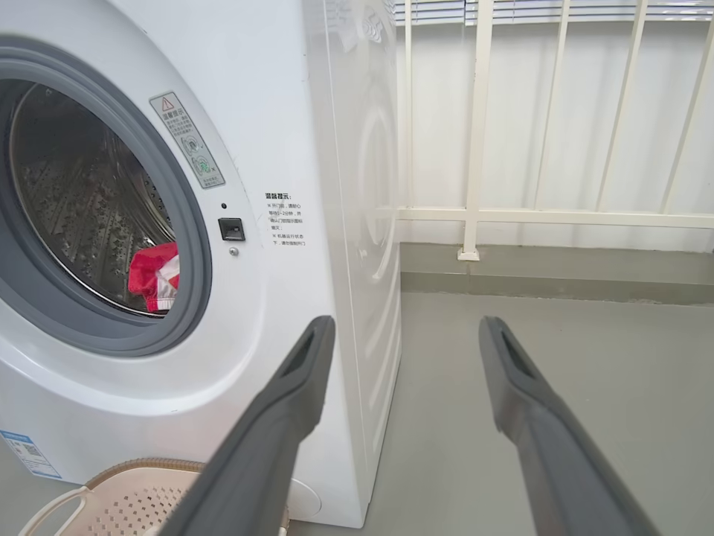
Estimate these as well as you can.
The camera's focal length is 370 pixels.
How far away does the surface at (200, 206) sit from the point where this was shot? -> 34.0 cm.
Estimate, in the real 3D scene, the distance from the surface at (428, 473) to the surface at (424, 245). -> 74.5 cm.
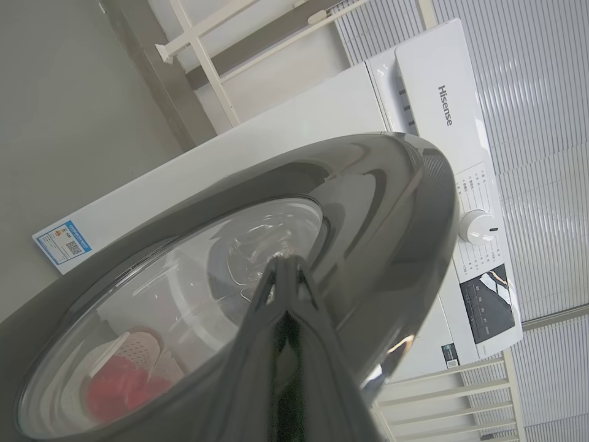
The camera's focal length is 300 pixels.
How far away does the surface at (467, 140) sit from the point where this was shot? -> 36.7 cm.
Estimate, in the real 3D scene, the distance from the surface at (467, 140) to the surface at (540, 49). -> 79.2 cm.
